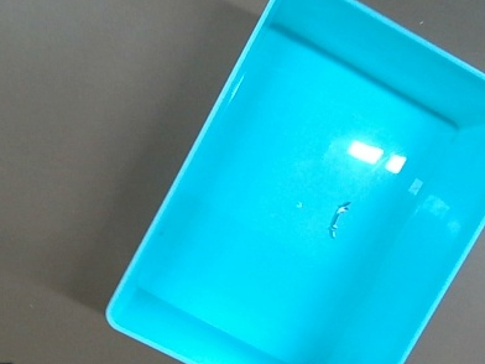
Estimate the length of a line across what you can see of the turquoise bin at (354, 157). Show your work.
Actual size ~ 25.9 cm
Edges: (195, 142), (449, 283)
Size in pixels = sqrt((449 - 195)**2 + (283 - 142)**2) = 291 px
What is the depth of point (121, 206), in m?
0.48
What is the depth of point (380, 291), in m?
0.47
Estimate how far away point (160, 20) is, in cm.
46.7
